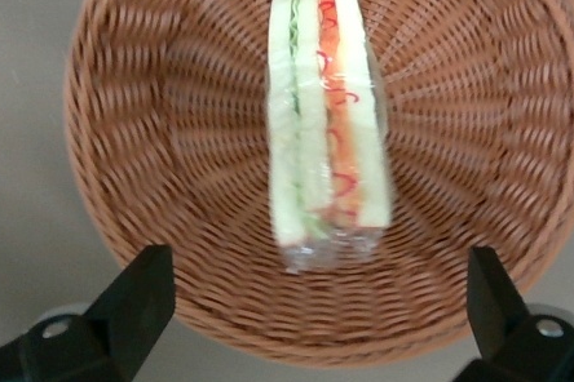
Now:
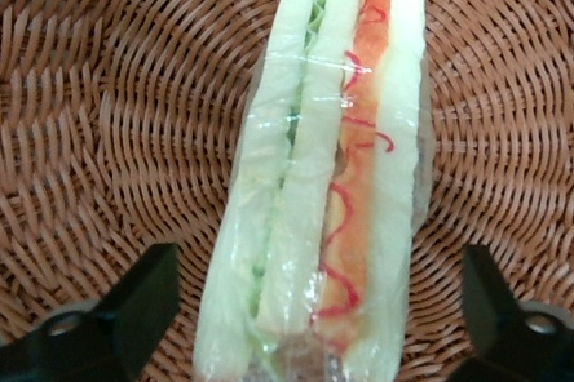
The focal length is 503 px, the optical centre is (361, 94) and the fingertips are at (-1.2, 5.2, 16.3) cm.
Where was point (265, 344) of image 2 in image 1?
[312, 217]
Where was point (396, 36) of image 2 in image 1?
[345, 33]
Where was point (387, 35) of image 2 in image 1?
[339, 34]
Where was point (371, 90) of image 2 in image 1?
[337, 70]
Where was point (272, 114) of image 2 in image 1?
[281, 100]
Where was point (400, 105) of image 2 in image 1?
[357, 73]
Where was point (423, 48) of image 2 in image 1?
[364, 36]
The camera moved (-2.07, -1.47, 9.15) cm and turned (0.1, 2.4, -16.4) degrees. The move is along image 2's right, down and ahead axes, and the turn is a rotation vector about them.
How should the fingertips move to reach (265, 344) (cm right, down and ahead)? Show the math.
Match in image 1: (312, 217)
Lens distortion: small
With the camera's turn undone = (312, 217) rotated by (-0.1, -2.4, 16.4) degrees = (258, 197)
Disparity in y = 197 - 344 = -147 px
Pixels from centre = 197 - 94 = 103 px
Depth = (focal length * move down - pixels from centre * move ahead) / disparity = (503 * (-1.47) - 103 * 9.15) / (-147) = (-739.41 - 942.45) / (-147) = -1681.86 / (-147) = 11.4 cm
Right of the camera = (x - centre x) * depth / focal length = (265 - 361) * 11.4 / 503 = -2.2 cm
Down from the camera = (y - centre y) * depth / focal length = (344 - 94) * 11.4 / 503 = 5.7 cm
Offset = (right, down, depth) - fingertips = (-2.2, 5.7, 11.4) - (-1.2, 5.2, 16.3) = (-1.0, 0.5, -4.9) cm
Is that point where the fingertips would close? maybe
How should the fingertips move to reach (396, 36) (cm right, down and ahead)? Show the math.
Match in image 1: (345, 33)
Lens distortion: small
With the camera's turn undone = (345, 33) rotated by (-0.1, -2.4, 16.4) degrees = (342, 29)
Disparity in x = 342 - 396 = -54 px
Pixels from centre = 342 - 361 = -19 px
Depth = (focal length * move right - pixels from centre * move ahead) / disparity = (503 * (-2.07) - (-19) * 9.15) / (-54) = (-1041.21 - (-173.85)) / (-54) = -867.36 / (-54) = 16.1 cm
Right of the camera = (x - centre x) * depth / focal length = (396 - 361) * 16.1 / 503 = 1.1 cm
Down from the camera = (y - centre y) * depth / focal length = (36 - 94) * 16.1 / 503 = -1.9 cm
Offset = (right, down, depth) - fingertips = (1.1, -1.9, 16.1) - (-1.2, 5.2, 16.3) = (2.3, -7.1, -0.2) cm
Is that point where the fingertips would close? no
